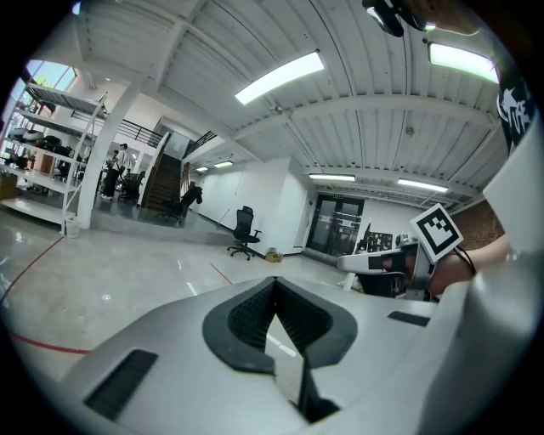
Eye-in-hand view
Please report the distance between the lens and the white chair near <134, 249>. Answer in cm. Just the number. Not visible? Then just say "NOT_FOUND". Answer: NOT_FOUND
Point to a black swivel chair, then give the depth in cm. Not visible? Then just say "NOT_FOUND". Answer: <245, 231>, 313 cm
